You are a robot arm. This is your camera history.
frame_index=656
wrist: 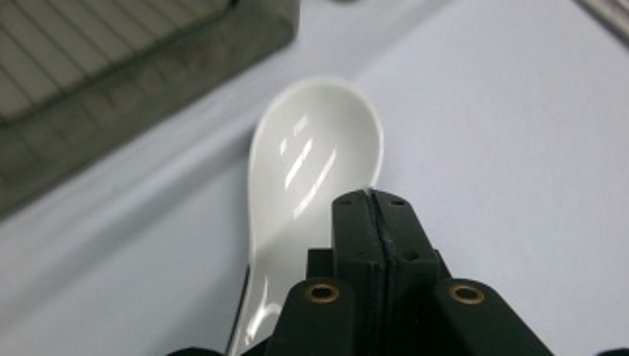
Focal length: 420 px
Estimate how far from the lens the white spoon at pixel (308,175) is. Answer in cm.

14.5 cm

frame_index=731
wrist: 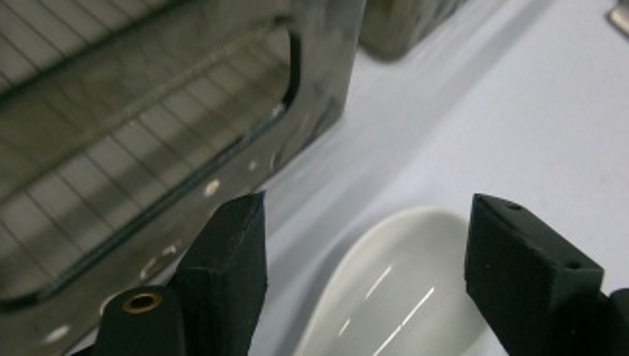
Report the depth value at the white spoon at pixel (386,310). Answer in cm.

12.6 cm

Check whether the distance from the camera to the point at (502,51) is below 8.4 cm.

no

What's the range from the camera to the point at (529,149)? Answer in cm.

16.1 cm

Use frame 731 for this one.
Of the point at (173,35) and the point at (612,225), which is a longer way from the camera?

the point at (612,225)

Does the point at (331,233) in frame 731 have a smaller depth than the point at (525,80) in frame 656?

yes

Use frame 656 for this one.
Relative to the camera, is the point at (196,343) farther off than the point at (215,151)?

no

